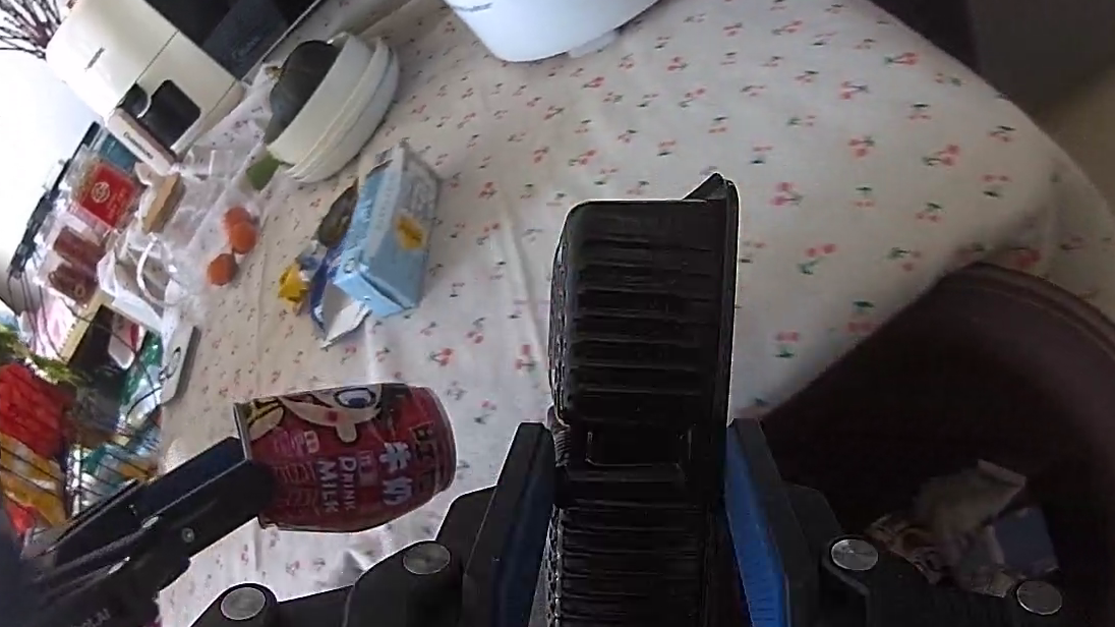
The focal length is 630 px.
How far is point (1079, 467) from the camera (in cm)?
25.9
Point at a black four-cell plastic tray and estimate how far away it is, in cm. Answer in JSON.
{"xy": [642, 379], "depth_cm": 11.8}
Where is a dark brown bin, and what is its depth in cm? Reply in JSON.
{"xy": [1044, 379], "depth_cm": 25.3}
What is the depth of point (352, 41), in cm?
55.1
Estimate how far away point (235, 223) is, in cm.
64.6
